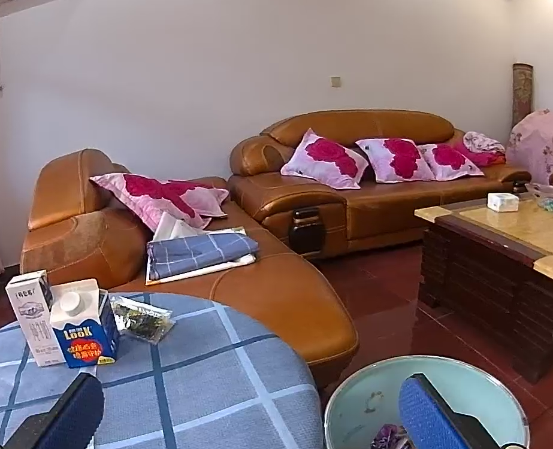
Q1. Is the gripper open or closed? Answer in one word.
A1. Open

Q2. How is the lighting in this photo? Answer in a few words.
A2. Bright and fairly even

Q3. So which is further, the spot at 387,191 or the blue-and-white gable-top carton at pixel 84,325? Answer in JSON.
A3. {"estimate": "spot at 387,191"}

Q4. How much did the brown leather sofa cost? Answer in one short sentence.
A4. I can't tell the sofa's price from a photo.

